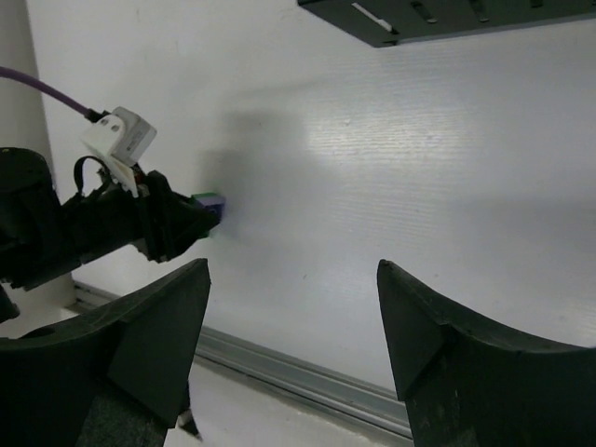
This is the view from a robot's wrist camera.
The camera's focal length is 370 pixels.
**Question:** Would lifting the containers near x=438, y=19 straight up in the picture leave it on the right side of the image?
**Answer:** Yes

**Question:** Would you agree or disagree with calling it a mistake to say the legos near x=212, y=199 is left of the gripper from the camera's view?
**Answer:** Disagree

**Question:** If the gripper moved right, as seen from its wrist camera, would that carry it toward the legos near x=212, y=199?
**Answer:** No

